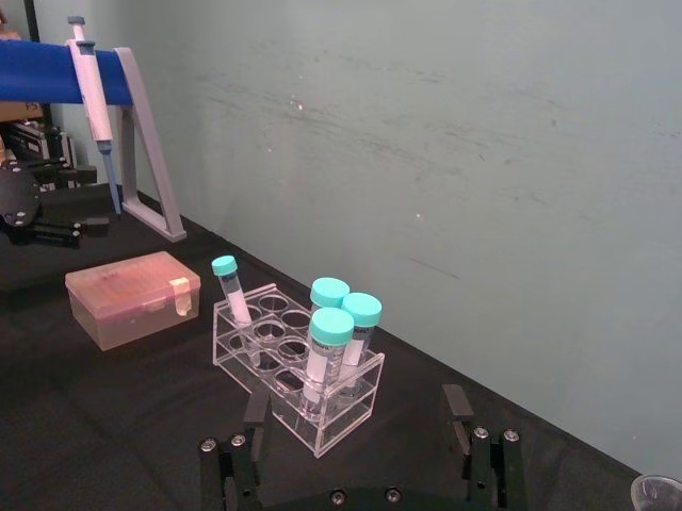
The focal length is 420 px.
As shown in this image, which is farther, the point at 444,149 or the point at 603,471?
the point at 444,149

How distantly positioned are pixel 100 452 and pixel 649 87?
691mm

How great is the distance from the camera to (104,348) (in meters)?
0.426

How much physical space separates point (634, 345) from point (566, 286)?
0.392ft

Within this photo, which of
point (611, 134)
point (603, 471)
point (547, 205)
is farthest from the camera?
point (547, 205)

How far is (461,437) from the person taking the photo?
0.136m

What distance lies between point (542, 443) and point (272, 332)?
285 millimetres

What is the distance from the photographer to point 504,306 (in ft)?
2.326

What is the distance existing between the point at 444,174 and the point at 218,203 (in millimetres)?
662

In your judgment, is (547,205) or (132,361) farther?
(547,205)

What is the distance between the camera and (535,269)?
65.7 centimetres

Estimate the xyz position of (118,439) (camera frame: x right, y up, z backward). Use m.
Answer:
(-0.180, -0.149, -0.339)

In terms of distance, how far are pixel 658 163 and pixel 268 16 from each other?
73.7 cm

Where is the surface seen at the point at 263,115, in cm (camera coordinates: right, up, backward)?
(-16.8, 31.5, -93.2)

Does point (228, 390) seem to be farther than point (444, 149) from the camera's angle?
No

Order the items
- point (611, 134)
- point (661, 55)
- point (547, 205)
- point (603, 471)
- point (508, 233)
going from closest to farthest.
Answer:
point (603, 471) < point (661, 55) < point (611, 134) < point (547, 205) < point (508, 233)

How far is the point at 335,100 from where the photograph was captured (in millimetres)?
806

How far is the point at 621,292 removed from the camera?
587 millimetres

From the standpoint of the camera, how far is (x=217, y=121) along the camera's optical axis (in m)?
1.034

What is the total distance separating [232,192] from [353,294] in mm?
801

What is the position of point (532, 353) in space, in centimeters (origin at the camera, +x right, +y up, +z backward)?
(32.6, -16.4, -70.5)

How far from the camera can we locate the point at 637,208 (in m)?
0.546

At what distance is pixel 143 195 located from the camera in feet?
2.637
